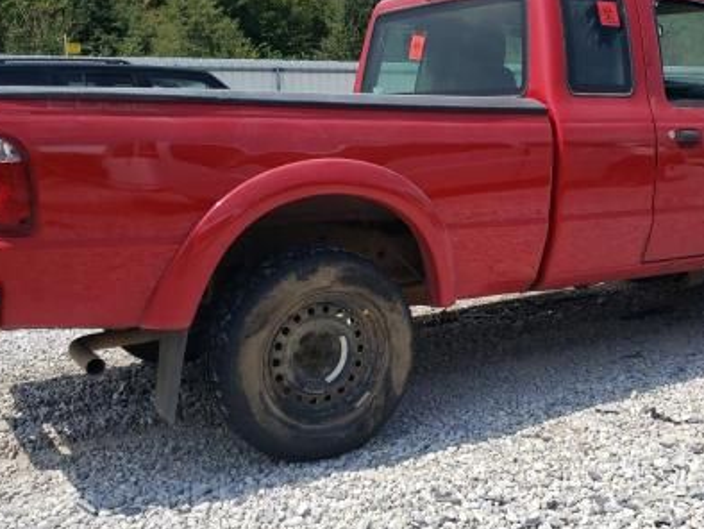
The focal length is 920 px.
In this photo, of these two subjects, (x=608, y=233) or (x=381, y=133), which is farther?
(x=608, y=233)

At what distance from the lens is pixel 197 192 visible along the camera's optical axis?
3.45 metres

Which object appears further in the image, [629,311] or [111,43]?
[111,43]

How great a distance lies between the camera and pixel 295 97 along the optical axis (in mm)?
3633

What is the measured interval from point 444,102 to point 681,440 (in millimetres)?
1785

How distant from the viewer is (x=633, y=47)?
459 cm

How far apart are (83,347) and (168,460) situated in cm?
59

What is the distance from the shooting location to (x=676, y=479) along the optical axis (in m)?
3.49

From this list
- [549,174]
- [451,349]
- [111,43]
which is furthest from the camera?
[111,43]

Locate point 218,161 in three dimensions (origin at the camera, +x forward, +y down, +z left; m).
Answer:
(3.46, -0.38, 0.49)

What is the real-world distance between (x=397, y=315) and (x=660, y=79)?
6.41 feet

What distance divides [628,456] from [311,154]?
5.85ft

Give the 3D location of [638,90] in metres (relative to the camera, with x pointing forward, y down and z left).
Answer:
(4.56, -0.88, -1.44)

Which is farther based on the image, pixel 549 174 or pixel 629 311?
pixel 629 311

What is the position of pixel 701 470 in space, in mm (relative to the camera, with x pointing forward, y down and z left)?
(3557, 821, -1387)

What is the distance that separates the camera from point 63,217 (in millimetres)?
3289

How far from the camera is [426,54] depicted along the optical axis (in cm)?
506

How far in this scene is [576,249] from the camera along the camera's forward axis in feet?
14.5

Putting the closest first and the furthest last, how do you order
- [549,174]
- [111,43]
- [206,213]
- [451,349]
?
[206,213]
[549,174]
[451,349]
[111,43]

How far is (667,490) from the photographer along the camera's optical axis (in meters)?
3.40

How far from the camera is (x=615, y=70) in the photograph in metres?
4.53

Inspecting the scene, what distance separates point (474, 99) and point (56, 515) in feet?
7.80

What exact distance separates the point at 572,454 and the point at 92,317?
1.98m
